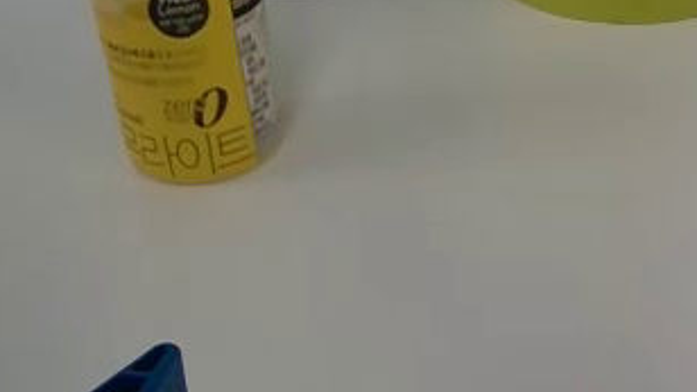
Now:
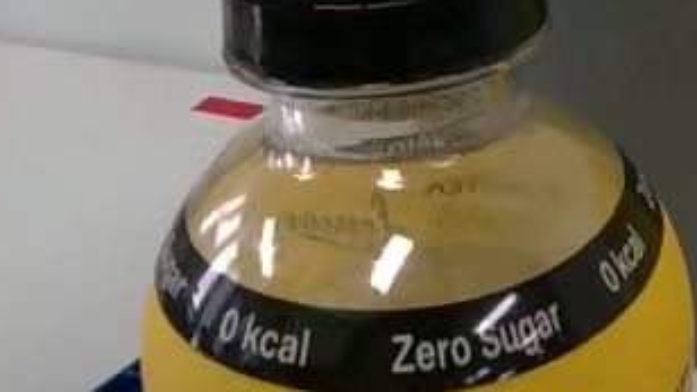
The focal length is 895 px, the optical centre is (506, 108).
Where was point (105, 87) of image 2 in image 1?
out of view
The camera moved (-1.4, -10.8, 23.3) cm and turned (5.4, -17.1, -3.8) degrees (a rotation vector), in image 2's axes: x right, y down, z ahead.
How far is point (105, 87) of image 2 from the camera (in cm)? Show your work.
Same point in image 1: out of view, so can't triangulate
Depth by eye ≈ 57.0 cm
